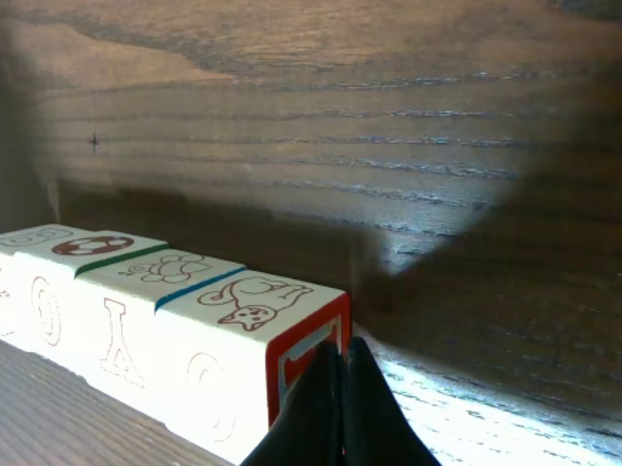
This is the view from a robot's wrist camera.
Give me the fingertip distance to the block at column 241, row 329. ~22 millimeters
